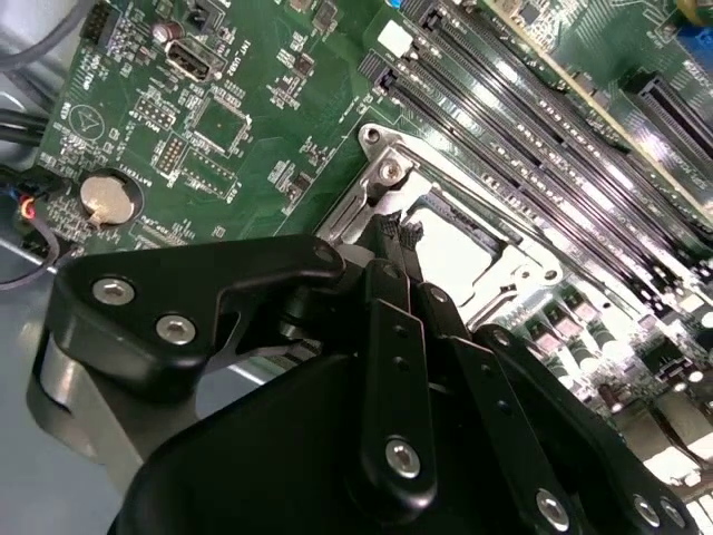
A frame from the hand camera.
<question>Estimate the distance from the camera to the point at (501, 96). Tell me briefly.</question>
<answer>5.8 in.</answer>
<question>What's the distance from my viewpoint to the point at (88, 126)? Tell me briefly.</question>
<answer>The depth is 6.2 in.</answer>
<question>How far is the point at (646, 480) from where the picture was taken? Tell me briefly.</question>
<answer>3.4 in.</answer>
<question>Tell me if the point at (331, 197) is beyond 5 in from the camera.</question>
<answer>yes</answer>
